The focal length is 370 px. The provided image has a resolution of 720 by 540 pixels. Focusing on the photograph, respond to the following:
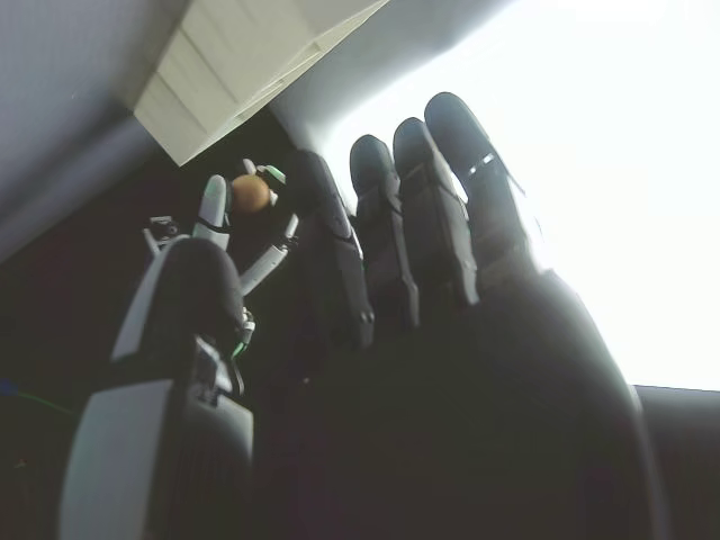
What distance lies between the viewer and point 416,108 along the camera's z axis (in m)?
0.537

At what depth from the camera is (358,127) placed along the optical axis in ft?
1.935
